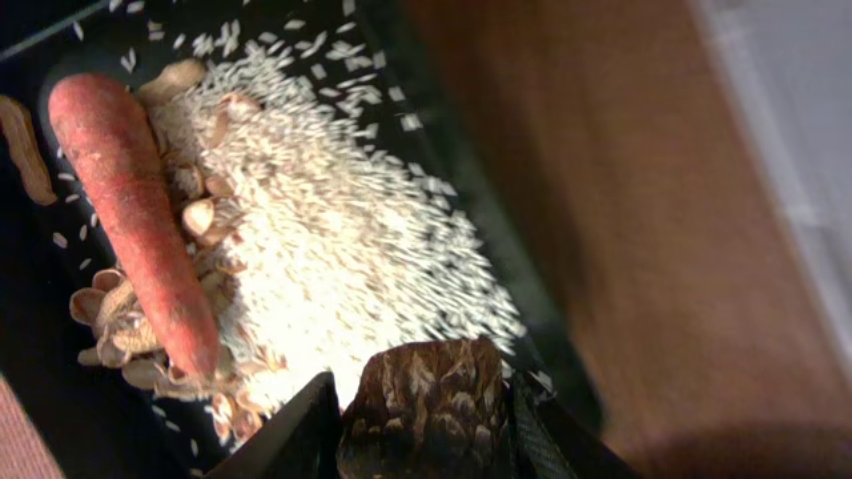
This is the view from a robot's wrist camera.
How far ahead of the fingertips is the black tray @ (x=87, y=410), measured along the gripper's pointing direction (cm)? 5.4
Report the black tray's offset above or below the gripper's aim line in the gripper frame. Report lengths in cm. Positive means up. -6.6
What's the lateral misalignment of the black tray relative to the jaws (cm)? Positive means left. +13.7
